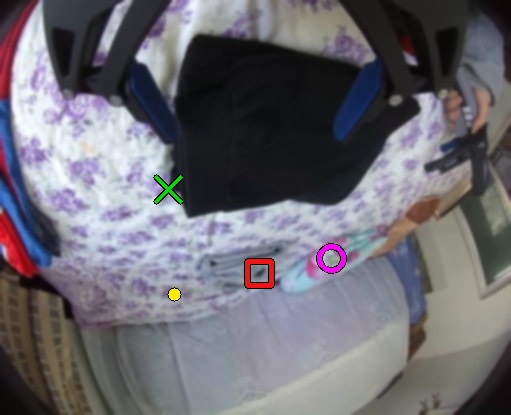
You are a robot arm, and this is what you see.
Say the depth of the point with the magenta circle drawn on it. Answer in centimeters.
64.6cm.
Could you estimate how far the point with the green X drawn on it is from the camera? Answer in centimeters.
Maybe 23.0cm.
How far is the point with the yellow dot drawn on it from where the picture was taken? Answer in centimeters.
60.6cm from the camera.
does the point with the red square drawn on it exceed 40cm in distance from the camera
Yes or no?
Yes.
